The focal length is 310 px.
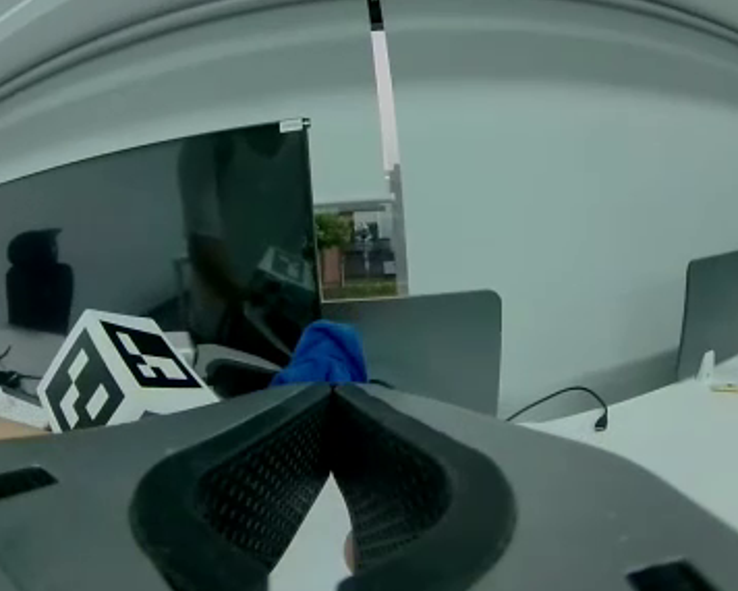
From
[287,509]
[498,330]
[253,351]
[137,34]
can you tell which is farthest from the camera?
[137,34]

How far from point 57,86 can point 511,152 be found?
57.63 inches

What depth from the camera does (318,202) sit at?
702 mm

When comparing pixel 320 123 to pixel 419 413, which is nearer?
pixel 419 413

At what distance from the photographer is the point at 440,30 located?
616 millimetres

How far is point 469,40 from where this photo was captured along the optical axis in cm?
62.3

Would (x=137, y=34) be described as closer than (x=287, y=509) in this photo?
No

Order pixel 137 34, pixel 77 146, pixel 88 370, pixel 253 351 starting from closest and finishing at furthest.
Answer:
pixel 88 370 → pixel 253 351 → pixel 137 34 → pixel 77 146

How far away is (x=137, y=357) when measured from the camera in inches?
5.81

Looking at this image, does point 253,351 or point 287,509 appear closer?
point 287,509

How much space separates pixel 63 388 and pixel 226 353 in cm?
15.2

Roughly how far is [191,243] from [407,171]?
0.545 metres

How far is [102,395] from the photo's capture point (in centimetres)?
12.0

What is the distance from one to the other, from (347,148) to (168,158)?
0.490m

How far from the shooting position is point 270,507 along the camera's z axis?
0.083 metres

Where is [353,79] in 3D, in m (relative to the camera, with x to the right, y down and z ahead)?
(-0.028, -0.520, 0.644)

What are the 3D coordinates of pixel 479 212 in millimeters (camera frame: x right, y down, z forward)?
(267, -190, 713)

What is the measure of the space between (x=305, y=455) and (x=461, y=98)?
804mm

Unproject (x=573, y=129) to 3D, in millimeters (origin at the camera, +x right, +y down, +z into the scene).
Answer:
(544, -401, 672)

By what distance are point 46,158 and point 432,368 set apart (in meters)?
1.282

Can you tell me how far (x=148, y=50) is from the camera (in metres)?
0.601

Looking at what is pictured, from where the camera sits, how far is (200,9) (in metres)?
0.551

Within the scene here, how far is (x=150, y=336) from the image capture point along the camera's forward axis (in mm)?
175
